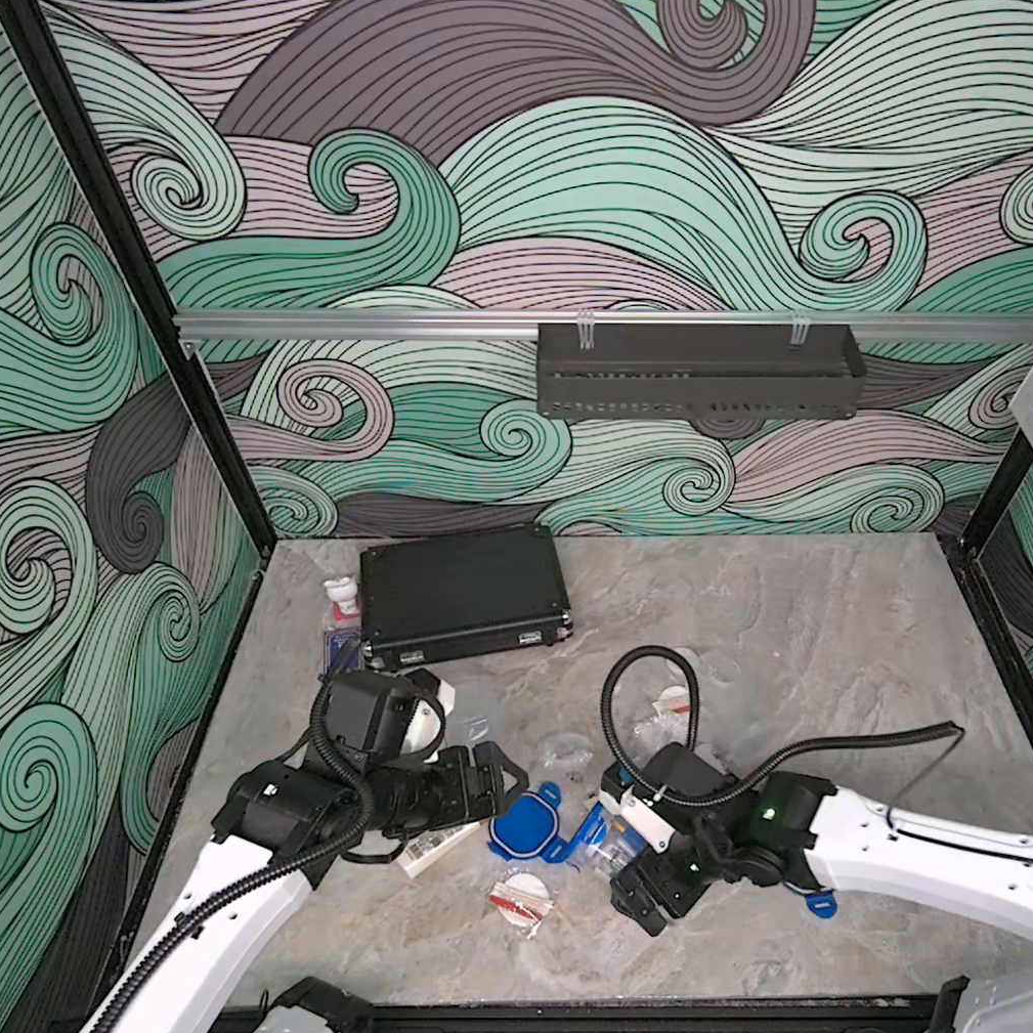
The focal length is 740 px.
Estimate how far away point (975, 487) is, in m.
1.189
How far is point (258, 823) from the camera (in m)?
0.496
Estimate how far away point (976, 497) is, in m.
1.208
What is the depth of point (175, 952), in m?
0.440
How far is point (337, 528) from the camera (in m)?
1.263
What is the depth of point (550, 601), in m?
1.070
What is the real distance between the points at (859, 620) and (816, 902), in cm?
44.6
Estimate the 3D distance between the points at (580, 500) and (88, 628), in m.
0.692
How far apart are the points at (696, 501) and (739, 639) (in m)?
0.258
